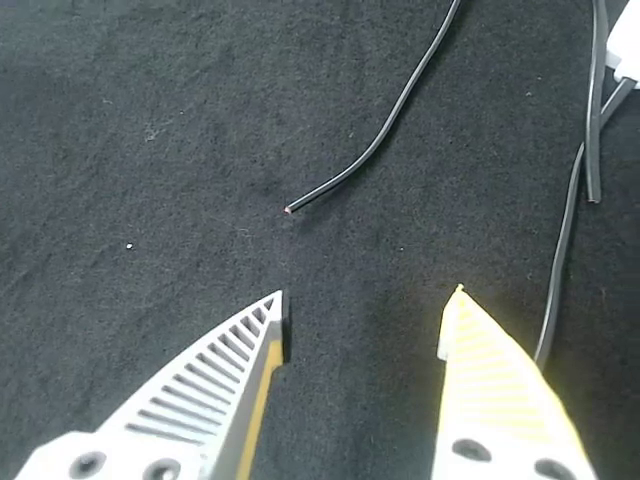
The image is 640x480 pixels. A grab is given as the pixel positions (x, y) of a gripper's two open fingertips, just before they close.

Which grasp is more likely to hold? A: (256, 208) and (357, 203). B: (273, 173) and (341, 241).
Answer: B

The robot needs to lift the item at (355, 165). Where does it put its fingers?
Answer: [[303, 141], [352, 239]]

